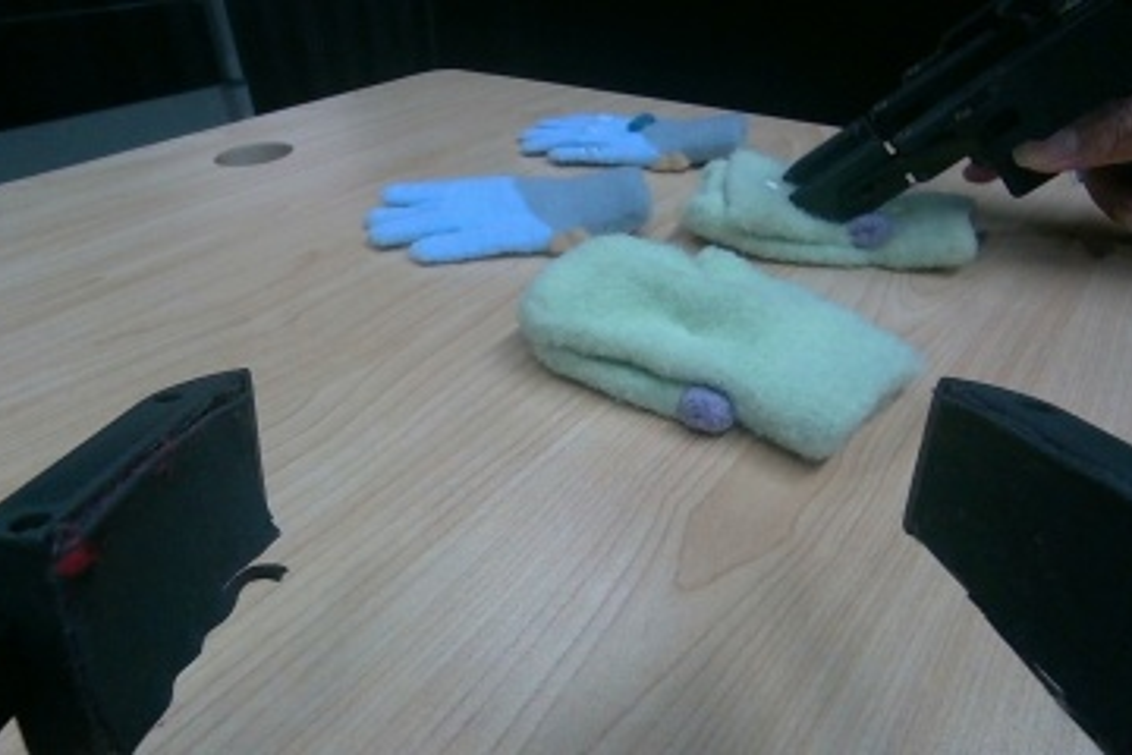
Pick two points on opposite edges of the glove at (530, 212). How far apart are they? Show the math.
True size ≈ 13.0 cm
Endpoints: (366, 228), (648, 202)
Size in the image = √((648 - 366)² + (228 - 202)²) = 283 px
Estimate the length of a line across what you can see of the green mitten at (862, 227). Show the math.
True size ≈ 11.0 cm
Endpoints: (699, 191), (975, 252)
Size in the image = √((975 - 699)² + (252 - 191)²) = 283 px
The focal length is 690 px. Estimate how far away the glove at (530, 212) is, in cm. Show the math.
Depth = focal length × true size / size in the image = 690 × 13.0 / 283 = 31.7 cm
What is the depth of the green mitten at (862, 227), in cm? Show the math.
Depth = focal length × true size / size in the image = 690 × 11.0 / 283 = 26.8 cm
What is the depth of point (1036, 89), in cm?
22.3
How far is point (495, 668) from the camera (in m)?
0.141
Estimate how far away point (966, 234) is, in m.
0.267
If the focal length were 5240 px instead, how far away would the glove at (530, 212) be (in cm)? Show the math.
Depth = focal length × true size / size in the image = 5240 × 13.0 / 283 = 240.7 cm
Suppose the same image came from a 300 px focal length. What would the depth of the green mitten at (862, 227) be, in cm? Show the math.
Depth = focal length × true size / size in the image = 300 × 11.0 / 283 = 11.7 cm
